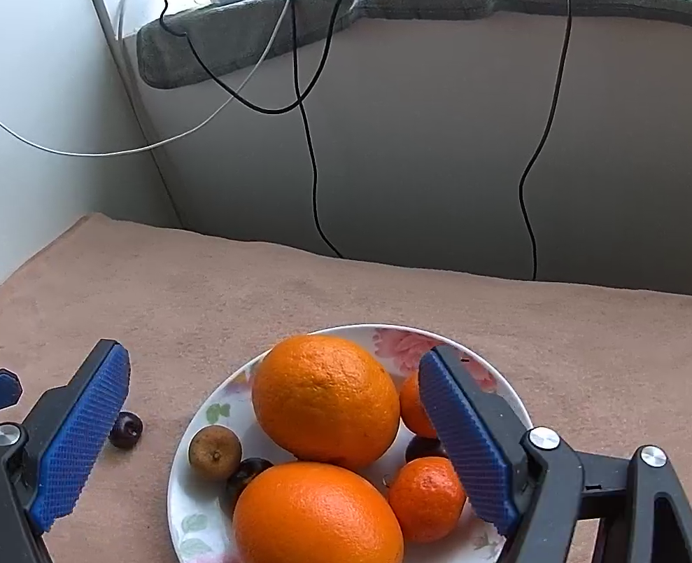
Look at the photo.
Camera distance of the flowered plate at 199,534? approx. 17.4 centimetres
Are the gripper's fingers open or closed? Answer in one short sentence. The gripper's fingers are open.
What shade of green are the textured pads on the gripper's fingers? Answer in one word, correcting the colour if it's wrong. Blue
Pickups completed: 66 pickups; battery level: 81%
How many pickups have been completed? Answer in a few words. 66 pickups
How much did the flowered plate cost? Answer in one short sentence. I can't tell the plate's price from the photo.
